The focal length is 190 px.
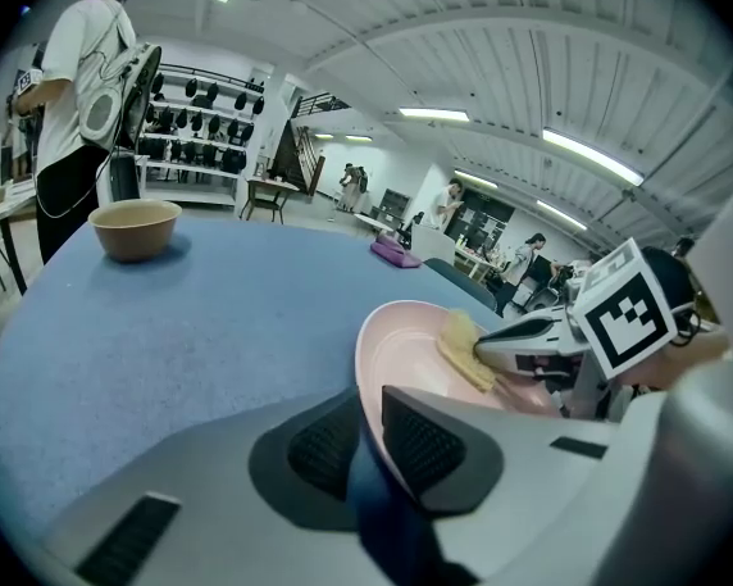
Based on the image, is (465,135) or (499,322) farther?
(465,135)

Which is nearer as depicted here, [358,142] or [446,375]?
[446,375]

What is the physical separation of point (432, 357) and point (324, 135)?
6906mm

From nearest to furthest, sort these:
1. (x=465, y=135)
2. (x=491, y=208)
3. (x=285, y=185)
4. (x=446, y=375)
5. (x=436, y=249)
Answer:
(x=446, y=375), (x=436, y=249), (x=285, y=185), (x=465, y=135), (x=491, y=208)

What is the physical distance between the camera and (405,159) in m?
4.071

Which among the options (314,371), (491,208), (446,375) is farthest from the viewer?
(491,208)

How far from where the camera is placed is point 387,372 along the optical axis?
0.160 m

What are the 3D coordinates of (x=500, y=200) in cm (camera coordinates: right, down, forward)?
(347.8, -239.1, 416.0)

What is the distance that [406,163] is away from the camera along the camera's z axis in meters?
4.081

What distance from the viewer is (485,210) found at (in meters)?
4.455

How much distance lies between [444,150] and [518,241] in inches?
113.76

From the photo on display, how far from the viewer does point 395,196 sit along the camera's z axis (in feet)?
14.476

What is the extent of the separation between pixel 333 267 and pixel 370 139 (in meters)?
5.723

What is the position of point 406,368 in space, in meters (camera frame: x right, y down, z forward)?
(0.039, 0.073, 0.177)

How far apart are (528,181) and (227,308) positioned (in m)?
5.145

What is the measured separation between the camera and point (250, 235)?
30.0cm

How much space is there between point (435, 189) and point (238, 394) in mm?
5165

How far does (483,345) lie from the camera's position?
0.197 meters

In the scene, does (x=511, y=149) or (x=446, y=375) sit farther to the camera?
(x=511, y=149)

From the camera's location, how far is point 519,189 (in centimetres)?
327.9

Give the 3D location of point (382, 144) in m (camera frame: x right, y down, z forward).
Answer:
(0.416, -3.837, 4.253)

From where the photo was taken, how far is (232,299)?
16.7 cm

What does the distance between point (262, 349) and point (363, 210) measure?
17.214ft
